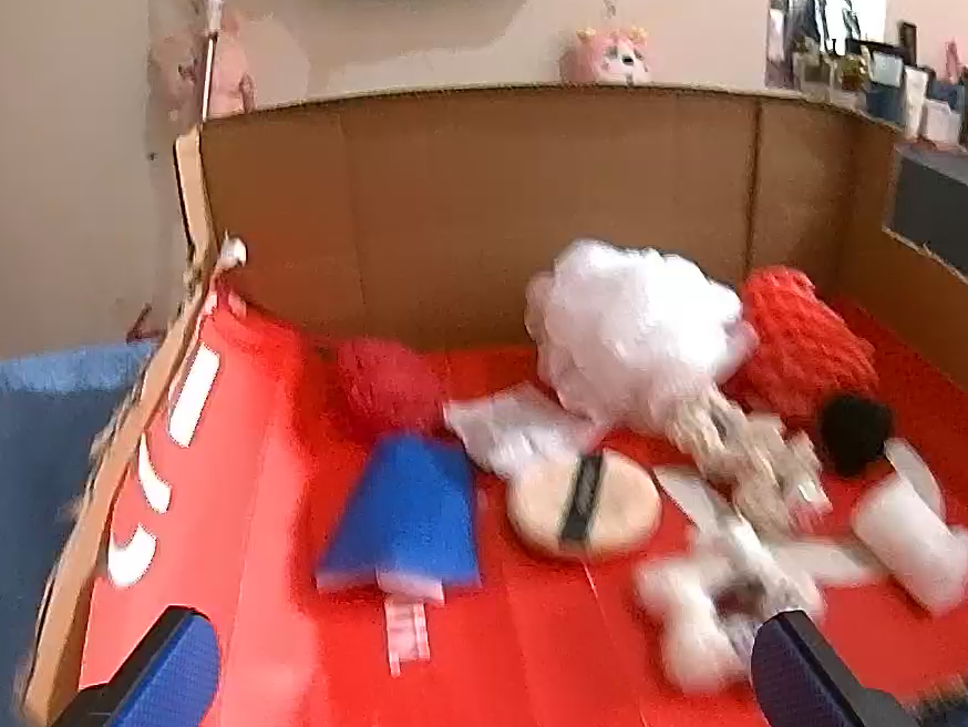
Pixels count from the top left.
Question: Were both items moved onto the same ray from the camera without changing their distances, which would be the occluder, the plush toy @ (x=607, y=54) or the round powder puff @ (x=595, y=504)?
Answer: the round powder puff

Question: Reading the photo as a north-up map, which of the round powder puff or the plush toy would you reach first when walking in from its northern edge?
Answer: the plush toy

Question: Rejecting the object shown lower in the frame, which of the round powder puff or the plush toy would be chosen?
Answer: the plush toy

